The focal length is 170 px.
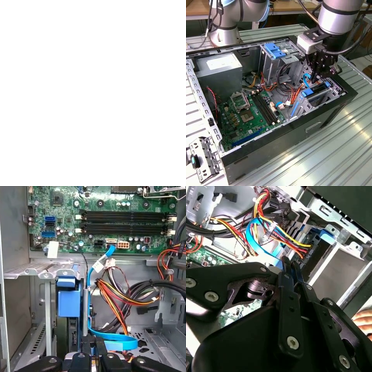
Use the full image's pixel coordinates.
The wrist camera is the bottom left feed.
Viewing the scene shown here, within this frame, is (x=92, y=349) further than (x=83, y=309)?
No

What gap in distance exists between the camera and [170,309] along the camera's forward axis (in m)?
0.28

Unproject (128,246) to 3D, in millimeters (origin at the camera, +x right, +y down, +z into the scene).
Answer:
(58, -54, 291)

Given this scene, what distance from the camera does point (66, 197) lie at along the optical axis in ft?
0.92

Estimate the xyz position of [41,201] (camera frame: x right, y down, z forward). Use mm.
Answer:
(-85, -127, 277)

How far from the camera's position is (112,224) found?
0.942ft

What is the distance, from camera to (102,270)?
0.31 m

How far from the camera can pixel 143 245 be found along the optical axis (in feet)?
0.99

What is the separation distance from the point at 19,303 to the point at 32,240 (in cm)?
10.6

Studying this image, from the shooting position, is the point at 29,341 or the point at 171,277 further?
the point at 171,277

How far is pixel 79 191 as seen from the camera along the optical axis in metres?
0.28

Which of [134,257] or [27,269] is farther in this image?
[134,257]

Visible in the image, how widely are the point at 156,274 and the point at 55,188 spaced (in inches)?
9.11

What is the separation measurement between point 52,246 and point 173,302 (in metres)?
0.20

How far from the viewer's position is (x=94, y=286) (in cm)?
32.0

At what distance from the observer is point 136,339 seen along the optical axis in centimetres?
18.3

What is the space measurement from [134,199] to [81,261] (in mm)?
136

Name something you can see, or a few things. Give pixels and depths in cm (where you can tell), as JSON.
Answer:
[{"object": "flat blue data cable", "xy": [109, 341]}, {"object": "disk", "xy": [69, 302], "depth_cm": 16.8}]
